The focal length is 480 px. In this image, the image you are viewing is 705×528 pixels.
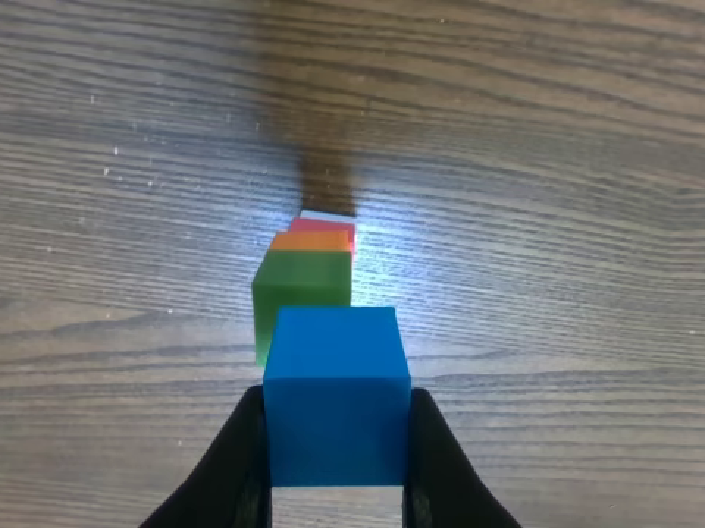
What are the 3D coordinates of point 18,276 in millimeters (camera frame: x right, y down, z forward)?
(-165, 6, 231)

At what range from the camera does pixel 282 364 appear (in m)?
0.09

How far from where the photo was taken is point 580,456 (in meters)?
0.27

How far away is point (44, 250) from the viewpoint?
226 millimetres

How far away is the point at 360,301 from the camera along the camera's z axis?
0.24 meters

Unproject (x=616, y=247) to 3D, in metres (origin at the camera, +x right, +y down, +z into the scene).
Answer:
(0.123, -0.008, 0.227)

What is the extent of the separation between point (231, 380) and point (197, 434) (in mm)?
42

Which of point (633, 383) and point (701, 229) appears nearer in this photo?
point (701, 229)

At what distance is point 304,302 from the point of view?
12.9cm

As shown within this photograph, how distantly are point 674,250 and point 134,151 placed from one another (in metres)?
0.25

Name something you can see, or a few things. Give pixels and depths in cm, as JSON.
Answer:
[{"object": "blue cube", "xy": [335, 395], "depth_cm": 8.5}]

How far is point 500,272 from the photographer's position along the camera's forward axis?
23.1 centimetres

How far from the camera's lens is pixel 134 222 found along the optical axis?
222 mm

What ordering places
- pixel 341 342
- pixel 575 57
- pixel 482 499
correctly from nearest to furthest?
1. pixel 482 499
2. pixel 341 342
3. pixel 575 57

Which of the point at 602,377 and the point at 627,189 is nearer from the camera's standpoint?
the point at 627,189

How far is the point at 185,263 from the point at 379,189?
99 millimetres

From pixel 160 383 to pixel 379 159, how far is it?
16.3cm

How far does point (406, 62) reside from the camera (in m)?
0.20
